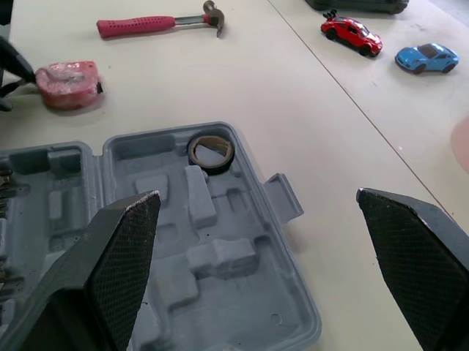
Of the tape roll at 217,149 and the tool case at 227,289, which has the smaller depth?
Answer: tool case
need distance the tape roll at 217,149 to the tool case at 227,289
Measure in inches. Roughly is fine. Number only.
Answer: 5
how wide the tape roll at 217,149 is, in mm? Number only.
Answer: 42
